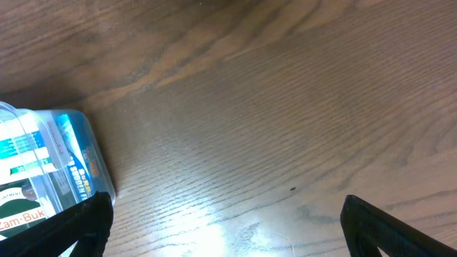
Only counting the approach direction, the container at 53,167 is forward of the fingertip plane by 9 centimeters.
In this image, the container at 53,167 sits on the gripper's left.
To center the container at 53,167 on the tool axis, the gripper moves 15 centimeters to the left and 4 centimeters down.
